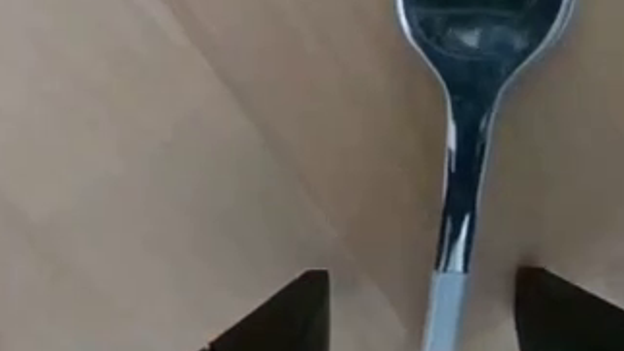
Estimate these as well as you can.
Input: Need depth of the fork at pixel [481, 8] from the camera. (in cm) Round it.
Output: about 9 cm
Input: Determine whether the spot at pixel [256, 272] is located at a distance greater than 5 cm from the camera. Reply YES or NO.
Output: YES
Input: how far apart the fork at pixel [481, 8] and the spot at pixel [541, 191]
(in cm) Round it.
Output: about 3 cm
Input: How far off is the spot at pixel [330, 33] from whoever took this picture, in cm? Round it.
Output: about 10 cm
